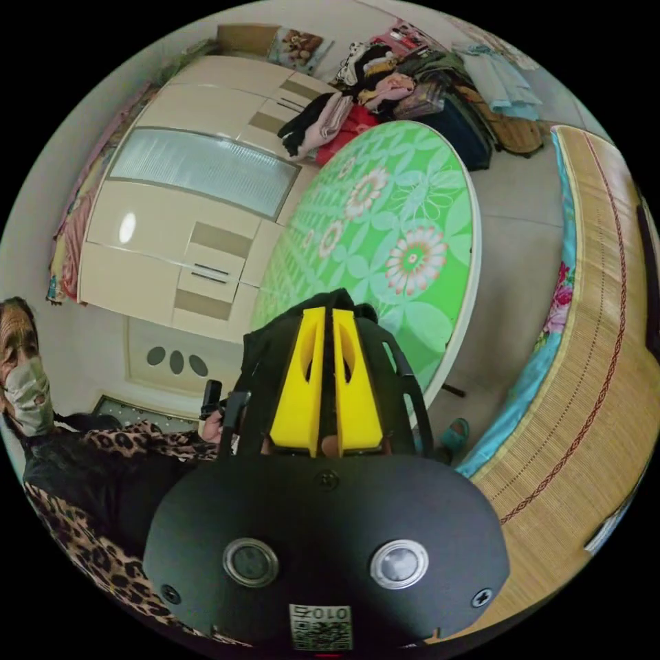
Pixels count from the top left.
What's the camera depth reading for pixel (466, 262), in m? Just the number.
0.120
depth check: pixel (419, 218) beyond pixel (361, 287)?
no
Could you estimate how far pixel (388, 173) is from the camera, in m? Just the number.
0.231
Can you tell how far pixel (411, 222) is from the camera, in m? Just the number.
0.178
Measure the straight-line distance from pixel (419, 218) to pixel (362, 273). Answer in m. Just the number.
0.098
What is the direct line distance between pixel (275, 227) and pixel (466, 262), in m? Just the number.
1.293
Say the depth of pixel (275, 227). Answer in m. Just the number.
1.120
